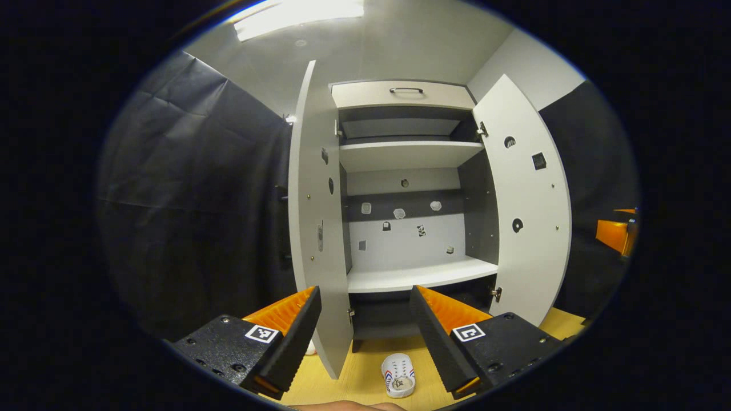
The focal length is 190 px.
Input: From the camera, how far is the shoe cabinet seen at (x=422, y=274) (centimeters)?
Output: 51.0
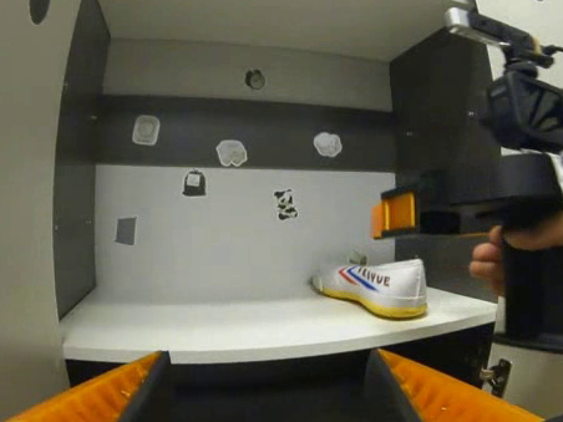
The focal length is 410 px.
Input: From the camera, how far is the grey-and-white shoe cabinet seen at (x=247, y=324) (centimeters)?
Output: 40.4
